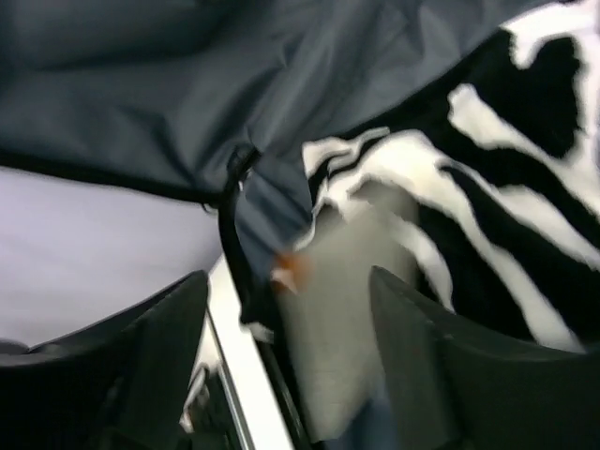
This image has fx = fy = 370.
the packet near column 347, row 309 approach-axis distance ahead of gripper (cm)	5
the packet near column 347, row 309 left or right of hand	right
